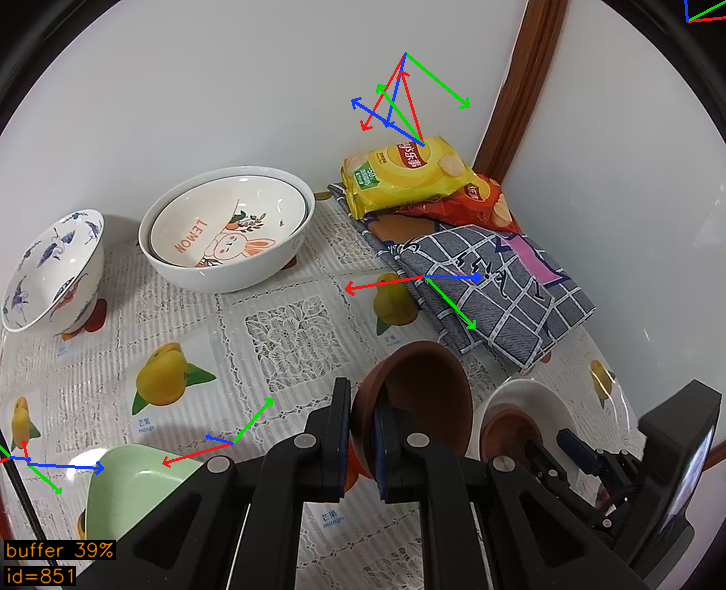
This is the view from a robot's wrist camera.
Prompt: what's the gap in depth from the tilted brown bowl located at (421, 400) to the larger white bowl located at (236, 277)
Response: ~8.9cm

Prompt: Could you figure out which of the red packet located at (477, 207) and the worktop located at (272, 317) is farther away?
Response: the red packet

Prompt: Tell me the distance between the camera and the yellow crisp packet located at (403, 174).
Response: ~32.9cm

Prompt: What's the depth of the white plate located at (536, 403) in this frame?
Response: ~20.7cm

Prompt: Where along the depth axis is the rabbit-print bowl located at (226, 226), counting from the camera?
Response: ~31.1cm

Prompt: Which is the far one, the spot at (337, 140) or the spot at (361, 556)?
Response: the spot at (337, 140)

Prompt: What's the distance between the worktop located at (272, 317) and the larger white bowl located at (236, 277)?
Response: ~5.3cm

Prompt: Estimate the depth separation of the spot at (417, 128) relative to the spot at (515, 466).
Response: ~33.6cm

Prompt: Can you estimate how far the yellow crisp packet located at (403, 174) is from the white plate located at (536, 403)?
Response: ~30.8cm

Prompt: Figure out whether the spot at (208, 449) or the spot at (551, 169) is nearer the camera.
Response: the spot at (208, 449)

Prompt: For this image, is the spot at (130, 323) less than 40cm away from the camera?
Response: yes

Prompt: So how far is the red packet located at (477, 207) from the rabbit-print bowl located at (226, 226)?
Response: ~35.0cm

